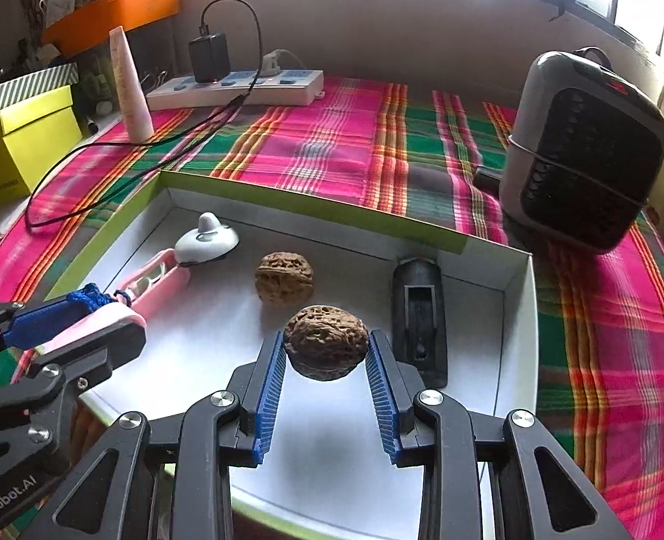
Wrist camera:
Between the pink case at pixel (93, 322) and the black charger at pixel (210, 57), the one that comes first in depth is the pink case.
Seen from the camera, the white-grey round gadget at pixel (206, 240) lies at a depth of 16 cm.
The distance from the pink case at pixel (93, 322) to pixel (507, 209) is 25 cm.
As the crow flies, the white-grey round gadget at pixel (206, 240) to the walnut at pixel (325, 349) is 9 cm.
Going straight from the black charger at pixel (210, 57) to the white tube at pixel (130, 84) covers 12 cm.
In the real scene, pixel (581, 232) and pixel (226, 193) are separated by 25 cm, point to point.
